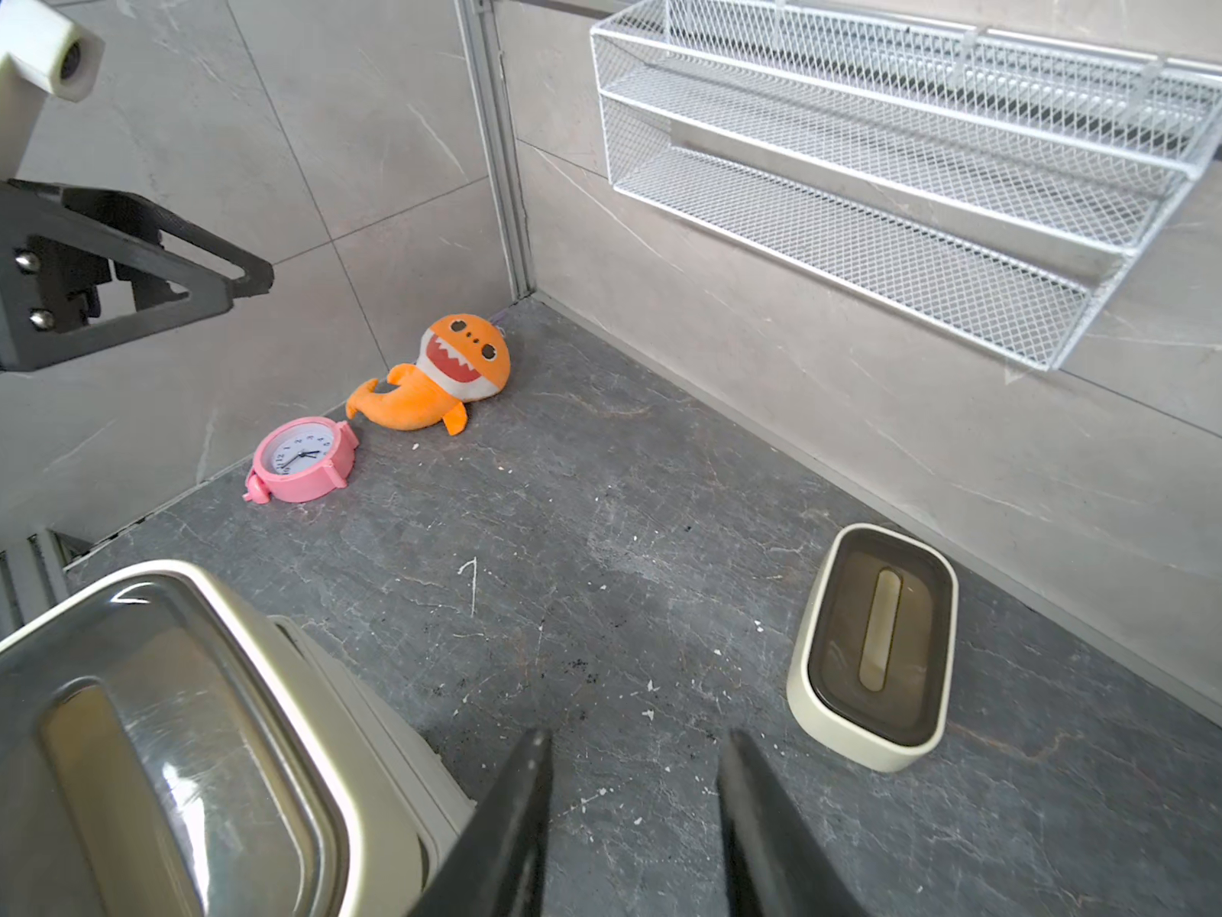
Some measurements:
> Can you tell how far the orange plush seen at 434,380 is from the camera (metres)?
0.688 metres
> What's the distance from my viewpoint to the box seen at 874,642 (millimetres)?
465 millimetres
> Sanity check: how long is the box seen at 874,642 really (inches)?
8.0 inches
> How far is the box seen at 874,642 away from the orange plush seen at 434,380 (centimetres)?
59.2 centimetres
